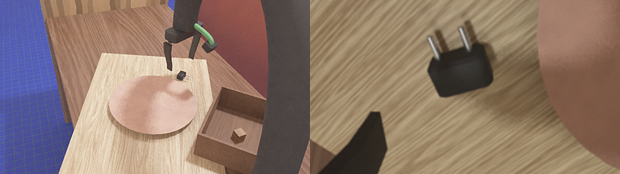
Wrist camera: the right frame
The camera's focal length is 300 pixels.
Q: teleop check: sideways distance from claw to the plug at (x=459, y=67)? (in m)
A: Roughly 0.025 m to the left for the plug at (x=459, y=67).
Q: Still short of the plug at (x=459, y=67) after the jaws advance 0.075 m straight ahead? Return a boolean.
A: false
